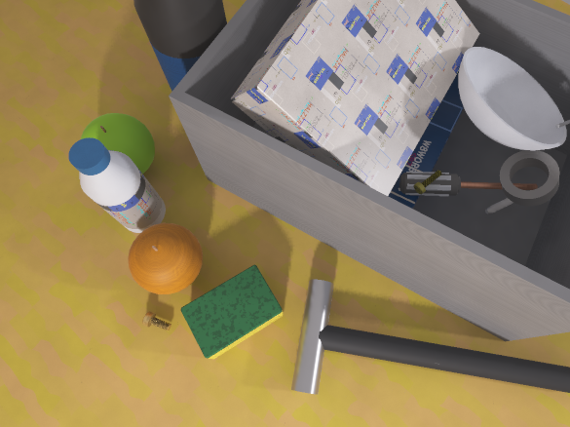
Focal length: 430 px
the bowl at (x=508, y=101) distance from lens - 432 mm
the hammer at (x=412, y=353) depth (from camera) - 429 mm
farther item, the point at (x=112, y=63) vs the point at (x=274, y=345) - the point at (x=112, y=63)
